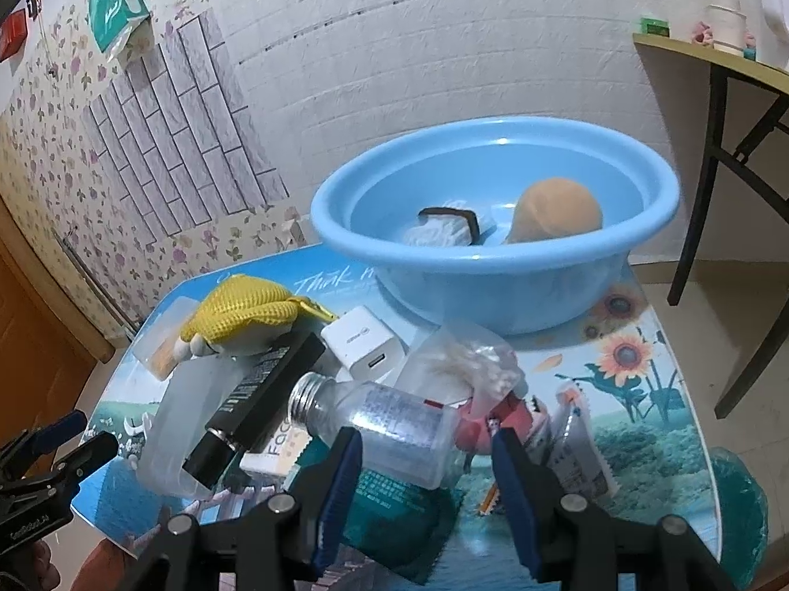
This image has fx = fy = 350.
Who's farther from the camera here, the blue plastic basin or the white charger?
white charger
How wide should I open the fingers to get around the white charger? Measure in centimeters. No need to be exact.
4
